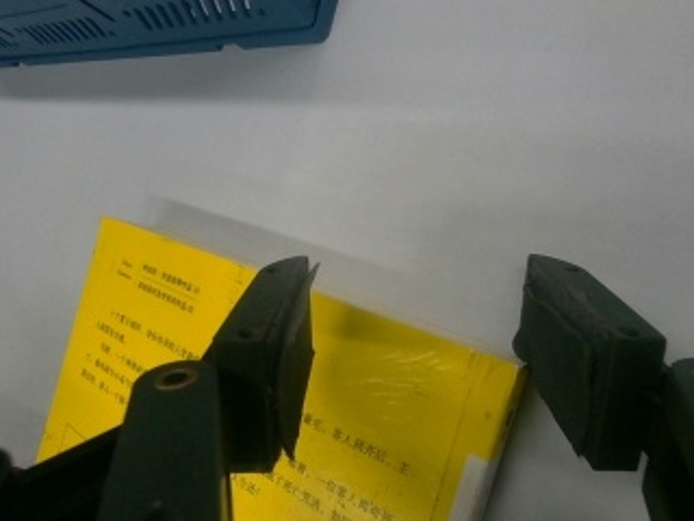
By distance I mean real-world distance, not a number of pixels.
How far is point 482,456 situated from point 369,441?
2.6 cm

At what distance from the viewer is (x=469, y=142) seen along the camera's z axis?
0.12 meters

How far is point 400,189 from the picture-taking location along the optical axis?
0.428 feet

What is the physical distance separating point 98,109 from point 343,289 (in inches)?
6.22

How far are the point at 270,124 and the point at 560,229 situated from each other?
0.10 m

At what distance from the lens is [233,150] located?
168mm

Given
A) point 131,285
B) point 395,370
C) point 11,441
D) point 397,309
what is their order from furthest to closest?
1. point 11,441
2. point 131,285
3. point 397,309
4. point 395,370

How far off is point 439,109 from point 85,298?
13.4 cm

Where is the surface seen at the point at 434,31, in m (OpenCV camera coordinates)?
(0.025, -0.065, 0.132)

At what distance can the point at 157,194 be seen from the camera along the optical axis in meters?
0.19

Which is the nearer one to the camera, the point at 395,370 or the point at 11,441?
the point at 395,370

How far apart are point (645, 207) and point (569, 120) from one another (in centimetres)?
2.7

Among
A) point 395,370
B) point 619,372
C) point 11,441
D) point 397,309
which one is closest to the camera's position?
point 619,372

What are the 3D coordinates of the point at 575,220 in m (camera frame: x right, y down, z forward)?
(0.053, -0.009, 0.105)

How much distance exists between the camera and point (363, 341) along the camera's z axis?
101 mm

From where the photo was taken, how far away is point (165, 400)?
62 millimetres

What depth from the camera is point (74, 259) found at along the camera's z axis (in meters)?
0.21

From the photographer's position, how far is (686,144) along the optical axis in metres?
0.10

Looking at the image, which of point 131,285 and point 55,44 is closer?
point 131,285

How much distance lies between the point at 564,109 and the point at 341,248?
0.226 feet

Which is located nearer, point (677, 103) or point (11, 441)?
point (677, 103)

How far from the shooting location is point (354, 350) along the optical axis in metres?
0.10

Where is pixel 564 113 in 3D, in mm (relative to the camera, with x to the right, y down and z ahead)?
(52, -35, 110)
